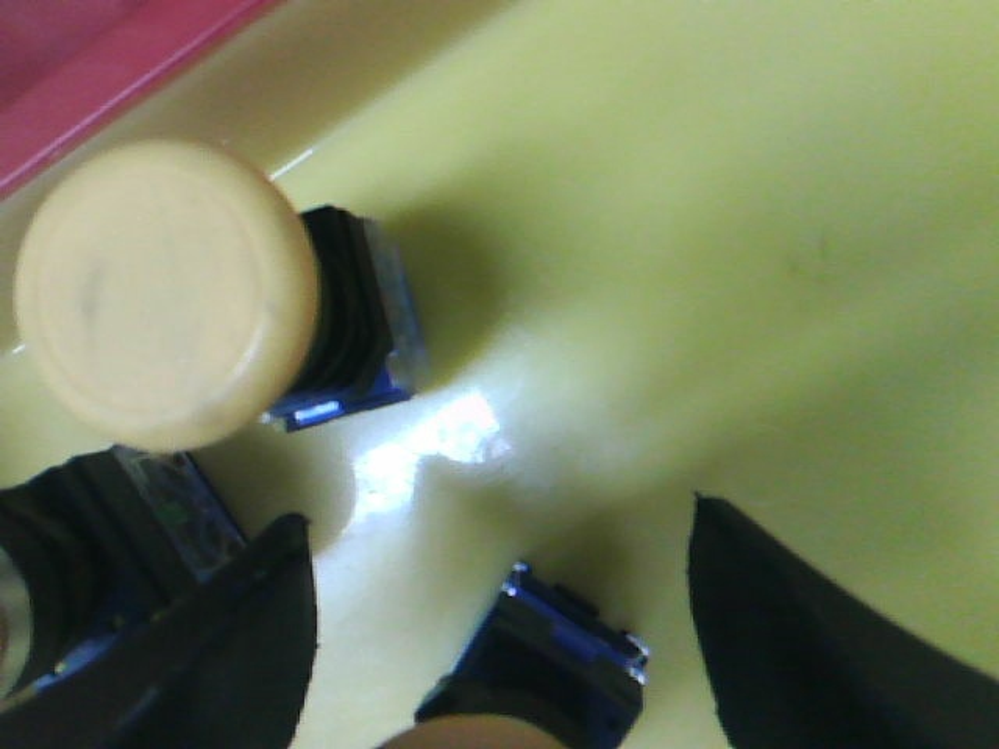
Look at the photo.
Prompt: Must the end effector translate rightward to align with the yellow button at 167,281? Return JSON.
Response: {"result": false}

